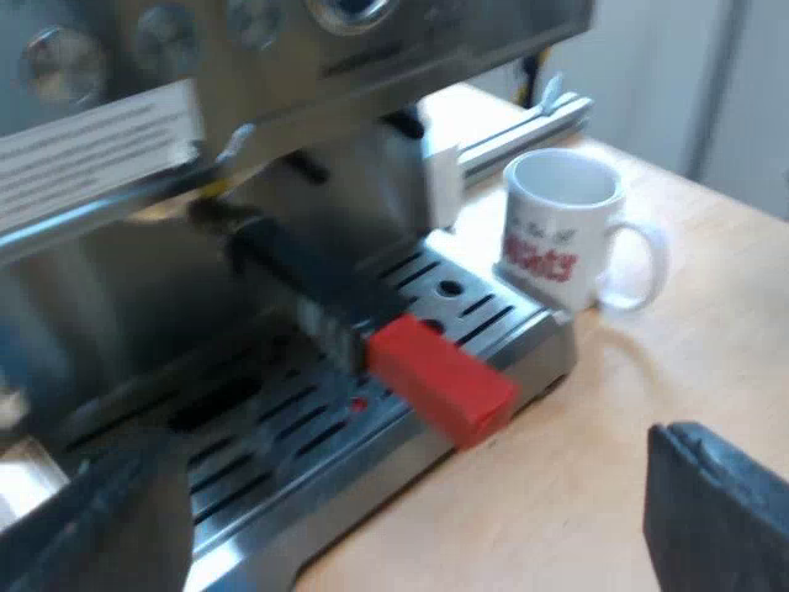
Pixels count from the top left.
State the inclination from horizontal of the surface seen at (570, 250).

~90°

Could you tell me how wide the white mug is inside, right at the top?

~76 mm

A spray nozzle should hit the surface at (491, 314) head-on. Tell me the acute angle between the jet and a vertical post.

~1°

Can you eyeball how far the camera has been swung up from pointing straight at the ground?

~51°

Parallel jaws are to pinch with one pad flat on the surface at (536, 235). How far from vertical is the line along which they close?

~88°

